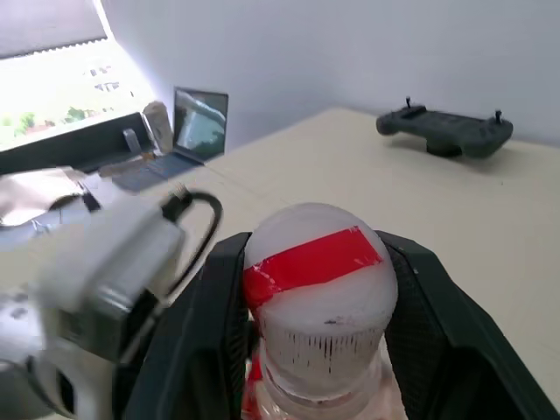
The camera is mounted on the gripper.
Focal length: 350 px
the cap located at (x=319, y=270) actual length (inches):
2
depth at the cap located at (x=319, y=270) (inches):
3
